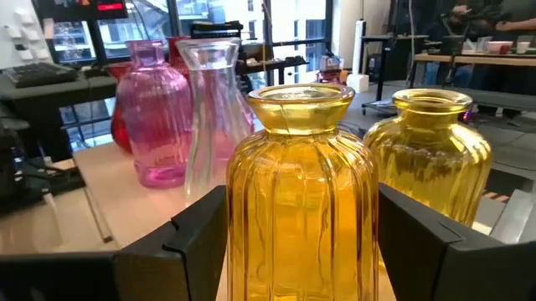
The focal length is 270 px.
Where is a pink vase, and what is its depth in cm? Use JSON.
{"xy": [153, 96], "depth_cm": 22.7}
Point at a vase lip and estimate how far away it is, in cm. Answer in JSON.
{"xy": [436, 101], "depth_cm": 13.5}
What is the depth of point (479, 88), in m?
2.61
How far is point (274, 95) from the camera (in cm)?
8.8
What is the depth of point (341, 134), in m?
0.09
